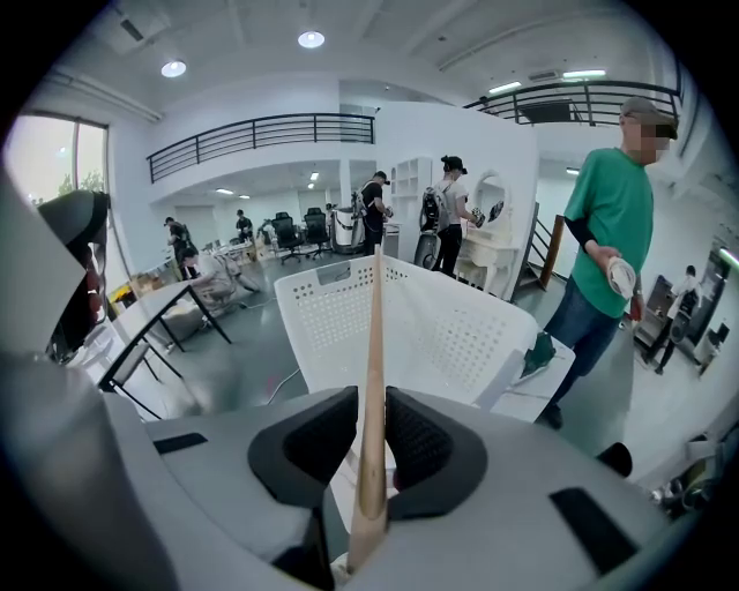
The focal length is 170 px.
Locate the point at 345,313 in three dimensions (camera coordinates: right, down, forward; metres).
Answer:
(-0.057, 0.030, 0.418)

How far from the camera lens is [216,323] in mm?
1299

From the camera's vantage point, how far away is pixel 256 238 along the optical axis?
12.120ft

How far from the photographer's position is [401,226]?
2.763m

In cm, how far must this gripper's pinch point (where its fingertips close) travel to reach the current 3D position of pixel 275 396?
127.7

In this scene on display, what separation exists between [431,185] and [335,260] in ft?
7.576

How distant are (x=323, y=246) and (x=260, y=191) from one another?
237.4 cm

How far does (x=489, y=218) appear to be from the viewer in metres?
1.856

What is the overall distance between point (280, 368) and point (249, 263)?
362.4 centimetres

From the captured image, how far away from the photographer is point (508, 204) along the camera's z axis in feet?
4.921

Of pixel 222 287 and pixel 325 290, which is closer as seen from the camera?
pixel 325 290

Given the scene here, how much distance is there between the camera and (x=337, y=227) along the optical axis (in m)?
3.613

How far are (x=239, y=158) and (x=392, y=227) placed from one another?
12.414 ft

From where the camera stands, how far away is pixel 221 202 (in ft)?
11.236

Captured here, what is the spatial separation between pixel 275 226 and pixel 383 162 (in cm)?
270.0

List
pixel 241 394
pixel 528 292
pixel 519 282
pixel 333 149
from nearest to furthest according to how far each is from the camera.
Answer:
pixel 241 394
pixel 519 282
pixel 528 292
pixel 333 149

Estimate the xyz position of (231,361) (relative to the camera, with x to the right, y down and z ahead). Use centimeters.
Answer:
(-120.7, 53.4, 125.1)

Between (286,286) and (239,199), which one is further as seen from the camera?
(239,199)

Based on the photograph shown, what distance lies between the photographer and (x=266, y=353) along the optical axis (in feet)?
4.484

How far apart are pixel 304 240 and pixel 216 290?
2308 millimetres

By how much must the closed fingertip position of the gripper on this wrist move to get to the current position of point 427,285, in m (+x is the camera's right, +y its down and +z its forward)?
(0.123, -0.083, 0.230)

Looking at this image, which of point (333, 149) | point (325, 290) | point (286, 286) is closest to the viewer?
point (286, 286)

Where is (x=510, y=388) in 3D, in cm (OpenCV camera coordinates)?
(30.7, 19.0, 29.4)

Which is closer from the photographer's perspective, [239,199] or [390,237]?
[390,237]

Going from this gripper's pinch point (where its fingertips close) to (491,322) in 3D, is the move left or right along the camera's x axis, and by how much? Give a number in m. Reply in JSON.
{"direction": "right", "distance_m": 0.195}

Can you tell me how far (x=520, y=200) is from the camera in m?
1.376

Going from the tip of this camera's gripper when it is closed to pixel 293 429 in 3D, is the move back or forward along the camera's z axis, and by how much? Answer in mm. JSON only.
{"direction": "back", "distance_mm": 51}
